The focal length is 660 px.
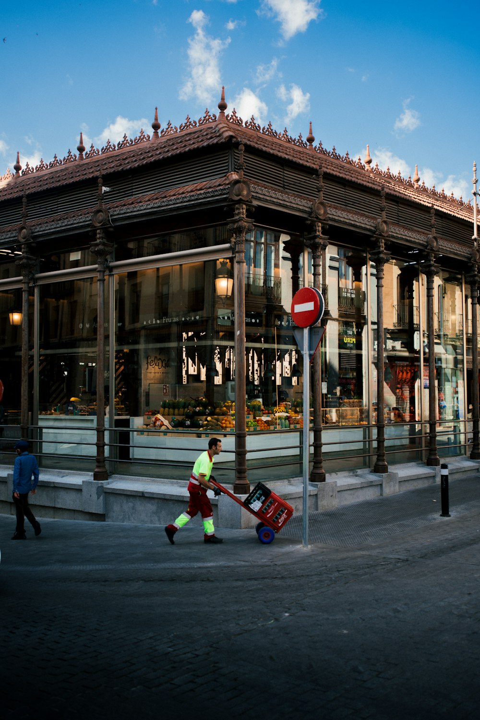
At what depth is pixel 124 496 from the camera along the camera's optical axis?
40.6 ft

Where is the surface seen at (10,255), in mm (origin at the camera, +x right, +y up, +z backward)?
(-5604, 2553, -16234)

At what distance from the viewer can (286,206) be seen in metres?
12.3

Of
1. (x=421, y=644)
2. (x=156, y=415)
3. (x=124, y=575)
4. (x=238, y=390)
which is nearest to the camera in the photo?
(x=421, y=644)

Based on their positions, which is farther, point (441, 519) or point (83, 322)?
point (83, 322)

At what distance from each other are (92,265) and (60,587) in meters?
8.07

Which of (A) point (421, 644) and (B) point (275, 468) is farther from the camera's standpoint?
(B) point (275, 468)

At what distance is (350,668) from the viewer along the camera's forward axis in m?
5.14

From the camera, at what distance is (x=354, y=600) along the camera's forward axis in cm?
696

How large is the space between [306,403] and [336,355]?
501cm

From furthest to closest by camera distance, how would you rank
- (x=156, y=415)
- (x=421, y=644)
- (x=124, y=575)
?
(x=156, y=415)
(x=124, y=575)
(x=421, y=644)

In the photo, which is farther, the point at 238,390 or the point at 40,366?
the point at 40,366

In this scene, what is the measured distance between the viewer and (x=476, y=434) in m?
17.5

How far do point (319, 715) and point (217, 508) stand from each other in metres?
6.73

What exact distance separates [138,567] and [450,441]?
429 inches

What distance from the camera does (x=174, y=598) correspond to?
23.5 ft

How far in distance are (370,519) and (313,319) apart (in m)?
3.93

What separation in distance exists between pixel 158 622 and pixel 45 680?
152 cm

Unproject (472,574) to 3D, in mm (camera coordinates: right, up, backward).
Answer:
(2795, -2570, -7980)

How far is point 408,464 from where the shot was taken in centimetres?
1563

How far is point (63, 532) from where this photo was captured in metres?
11.8

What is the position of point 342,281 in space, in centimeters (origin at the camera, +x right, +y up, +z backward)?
(226, 174, -1473)

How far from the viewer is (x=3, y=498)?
1467 cm
